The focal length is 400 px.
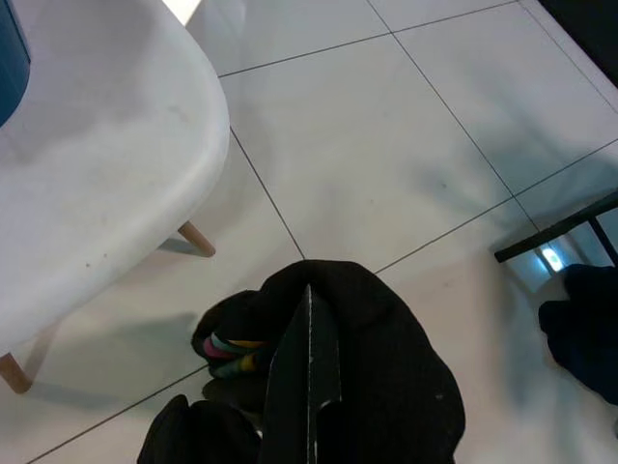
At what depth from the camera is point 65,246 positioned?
0.33 metres

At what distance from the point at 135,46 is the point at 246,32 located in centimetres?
67.5

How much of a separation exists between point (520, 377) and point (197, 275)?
71.6cm

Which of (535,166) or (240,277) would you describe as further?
(535,166)

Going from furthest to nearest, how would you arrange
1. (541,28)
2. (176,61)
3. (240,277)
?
(541,28)
(240,277)
(176,61)

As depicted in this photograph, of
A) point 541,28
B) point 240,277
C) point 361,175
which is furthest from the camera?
point 541,28

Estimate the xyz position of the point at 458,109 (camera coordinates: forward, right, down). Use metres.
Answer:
(1.081, 0.402, -0.333)

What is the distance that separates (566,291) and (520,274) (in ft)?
0.43

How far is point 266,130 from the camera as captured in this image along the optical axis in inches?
35.58

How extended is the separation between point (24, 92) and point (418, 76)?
0.97m

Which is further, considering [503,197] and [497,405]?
[503,197]

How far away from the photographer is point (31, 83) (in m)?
0.36

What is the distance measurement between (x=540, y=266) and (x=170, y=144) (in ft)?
3.04

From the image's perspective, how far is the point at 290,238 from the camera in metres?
0.83

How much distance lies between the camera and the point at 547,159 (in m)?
1.10

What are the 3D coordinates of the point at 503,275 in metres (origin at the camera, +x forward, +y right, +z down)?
(0.928, 0.453, 0.105)

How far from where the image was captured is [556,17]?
134.8cm

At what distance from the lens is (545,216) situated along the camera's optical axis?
102.3 cm

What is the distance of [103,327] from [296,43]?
0.81 meters

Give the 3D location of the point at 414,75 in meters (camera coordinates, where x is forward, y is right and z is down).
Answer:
(1.088, 0.284, -0.428)

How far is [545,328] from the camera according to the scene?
90.3cm

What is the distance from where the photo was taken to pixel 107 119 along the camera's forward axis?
373mm

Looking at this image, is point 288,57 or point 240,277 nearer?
point 240,277
